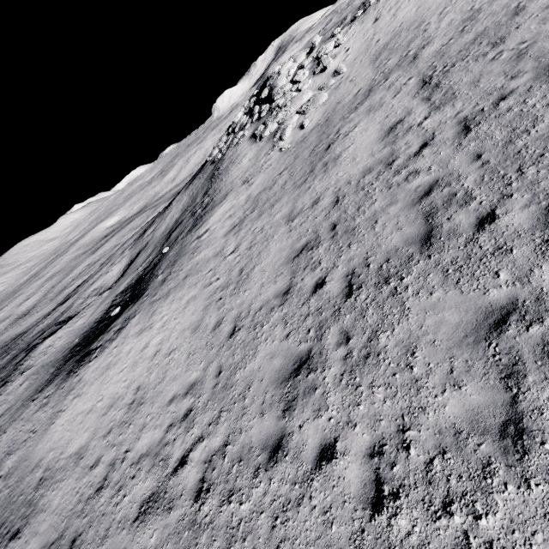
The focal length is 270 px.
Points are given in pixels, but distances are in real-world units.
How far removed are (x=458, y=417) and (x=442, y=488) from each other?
40.6 inches

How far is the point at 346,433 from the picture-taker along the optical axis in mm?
5156

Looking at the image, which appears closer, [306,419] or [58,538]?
[306,419]

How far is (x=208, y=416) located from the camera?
24.6 feet

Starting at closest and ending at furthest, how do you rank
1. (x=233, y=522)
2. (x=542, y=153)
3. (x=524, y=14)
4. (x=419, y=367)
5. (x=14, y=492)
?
(x=419, y=367), (x=233, y=522), (x=542, y=153), (x=524, y=14), (x=14, y=492)

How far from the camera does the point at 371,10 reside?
1708cm

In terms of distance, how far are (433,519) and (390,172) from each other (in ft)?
28.1

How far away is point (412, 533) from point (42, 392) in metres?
18.5

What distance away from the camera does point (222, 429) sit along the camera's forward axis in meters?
6.93

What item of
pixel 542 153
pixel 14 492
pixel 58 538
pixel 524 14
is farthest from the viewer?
pixel 14 492

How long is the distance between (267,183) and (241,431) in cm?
1196

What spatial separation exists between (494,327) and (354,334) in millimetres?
2541

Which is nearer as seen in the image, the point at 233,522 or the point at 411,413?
the point at 411,413

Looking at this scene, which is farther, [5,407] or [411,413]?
[5,407]

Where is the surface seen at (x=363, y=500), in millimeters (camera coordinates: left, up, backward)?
(-1430, -3641, -4422)

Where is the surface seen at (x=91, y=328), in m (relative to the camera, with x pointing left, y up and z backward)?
(12.59, -3.75, -18.88)

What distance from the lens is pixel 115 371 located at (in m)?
11.8

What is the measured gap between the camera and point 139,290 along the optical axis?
1789cm

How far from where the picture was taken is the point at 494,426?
158 inches

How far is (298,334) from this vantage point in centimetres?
732

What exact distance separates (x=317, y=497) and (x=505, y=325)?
4.40 meters

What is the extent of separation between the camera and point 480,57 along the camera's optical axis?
9.34 metres

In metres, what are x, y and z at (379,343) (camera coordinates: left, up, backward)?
(-2.22, -1.46, -5.80)
